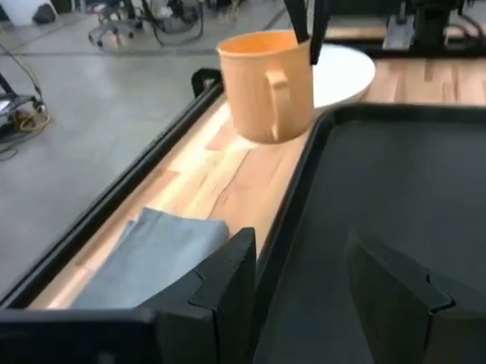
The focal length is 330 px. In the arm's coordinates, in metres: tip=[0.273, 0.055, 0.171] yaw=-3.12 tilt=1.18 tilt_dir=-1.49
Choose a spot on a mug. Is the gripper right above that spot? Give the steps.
Mug: at (265, 85)
Going straight down, the gripper lands: below the image
Gap right in the image ≈ -0.030 m
Gap up in the image ≈ 0.304 m
Image right, in the arm's axes = (cos(yaw), sin(yaw)) = (cos(-3.12), sin(-3.12)) = (-1.000, -0.022)
Image up, in the arm's axes = (-sin(yaw), cos(yaw)) = (0.022, -1.000)
Move = gap right × image right + gap up × image up = -0.030 × (-1.000, -0.022) + 0.304 × (0.022, -1.000) = (0.037, -0.303) m
Target = tip + move = (0.273, 0.055) + (0.037, -0.303) = (0.310, -0.248) m
Distance to move = √(0.037² + (-0.303)²) = 0.305 m
Lined up (within 0.02 m)? 0.305 ≥ 0.02, so no
